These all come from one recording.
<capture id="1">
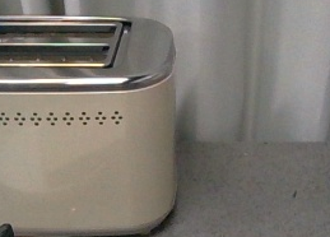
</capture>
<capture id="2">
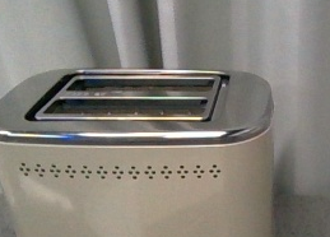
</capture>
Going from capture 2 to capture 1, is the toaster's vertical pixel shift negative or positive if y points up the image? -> positive
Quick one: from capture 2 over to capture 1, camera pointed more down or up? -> down
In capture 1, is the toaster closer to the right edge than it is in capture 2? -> no
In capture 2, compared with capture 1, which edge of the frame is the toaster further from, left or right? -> left
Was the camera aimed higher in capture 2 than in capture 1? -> yes
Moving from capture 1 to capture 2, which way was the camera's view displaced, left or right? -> left
